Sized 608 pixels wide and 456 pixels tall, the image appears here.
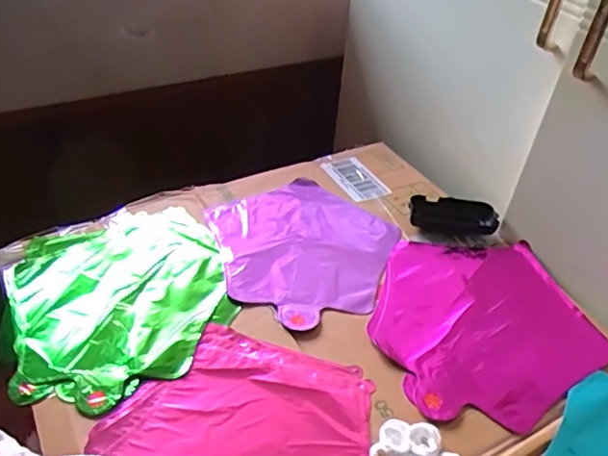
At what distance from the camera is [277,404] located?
0.511 metres

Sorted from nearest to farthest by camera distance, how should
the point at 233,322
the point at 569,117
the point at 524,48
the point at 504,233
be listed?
the point at 233,322 < the point at 569,117 < the point at 504,233 < the point at 524,48

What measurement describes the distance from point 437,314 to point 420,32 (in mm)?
840

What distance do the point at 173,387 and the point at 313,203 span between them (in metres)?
0.345

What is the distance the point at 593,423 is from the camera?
0.526 m

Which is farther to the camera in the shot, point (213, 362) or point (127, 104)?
point (127, 104)

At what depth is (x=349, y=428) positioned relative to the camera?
496mm

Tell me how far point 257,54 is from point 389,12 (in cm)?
40.0

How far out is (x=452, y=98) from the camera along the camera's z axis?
53.30 inches

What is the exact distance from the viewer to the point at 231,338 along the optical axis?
0.566 meters

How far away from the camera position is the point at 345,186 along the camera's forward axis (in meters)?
0.817

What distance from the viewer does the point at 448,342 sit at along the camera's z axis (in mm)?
586

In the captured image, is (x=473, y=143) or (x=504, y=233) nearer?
(x=504, y=233)

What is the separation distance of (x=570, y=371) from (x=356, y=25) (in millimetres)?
856

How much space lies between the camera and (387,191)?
809 millimetres

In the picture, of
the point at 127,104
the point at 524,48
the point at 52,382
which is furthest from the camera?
the point at 524,48

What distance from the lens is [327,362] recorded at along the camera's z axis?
553 mm

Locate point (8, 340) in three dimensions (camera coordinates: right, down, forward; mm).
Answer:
(-309, 117, 554)

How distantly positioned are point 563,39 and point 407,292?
13.33 inches

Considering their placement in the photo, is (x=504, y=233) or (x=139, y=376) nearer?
(x=139, y=376)

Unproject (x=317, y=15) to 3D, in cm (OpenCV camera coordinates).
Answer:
(3.6, -55.7, 143.6)

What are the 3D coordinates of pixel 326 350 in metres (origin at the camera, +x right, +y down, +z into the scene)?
(0.023, 0.127, 0.564)

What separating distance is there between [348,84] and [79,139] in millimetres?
593
